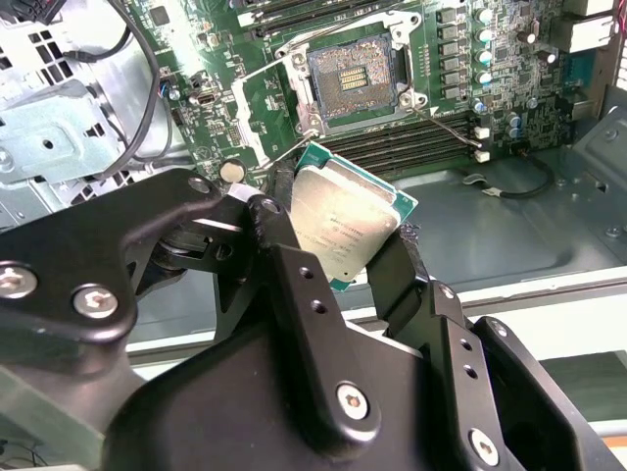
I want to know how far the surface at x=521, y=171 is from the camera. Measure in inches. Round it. About 12 inches.
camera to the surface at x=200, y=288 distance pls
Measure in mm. About 277 millimeters from the camera.
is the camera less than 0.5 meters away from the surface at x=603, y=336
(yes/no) yes
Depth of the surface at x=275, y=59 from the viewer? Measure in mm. Estimated at 278 millimeters.
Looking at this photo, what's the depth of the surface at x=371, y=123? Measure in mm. Around 303 millimeters.
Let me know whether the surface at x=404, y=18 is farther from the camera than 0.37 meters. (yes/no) no
